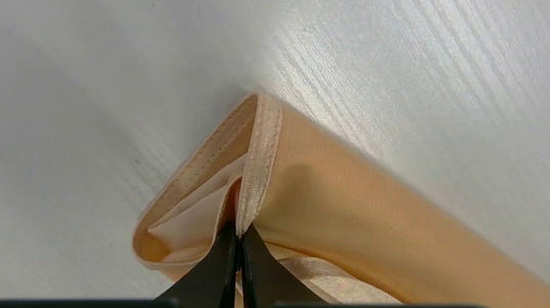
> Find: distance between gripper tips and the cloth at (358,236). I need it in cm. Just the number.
4.8
